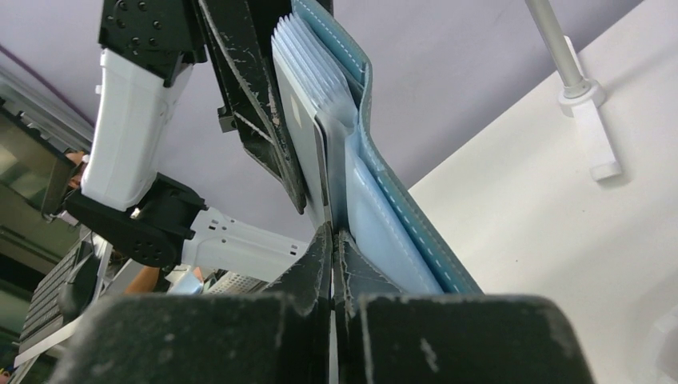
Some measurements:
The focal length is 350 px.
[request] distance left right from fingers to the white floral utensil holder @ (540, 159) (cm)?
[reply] I can't tell, because I don't see any white floral utensil holder.
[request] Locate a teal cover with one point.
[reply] (400, 212)
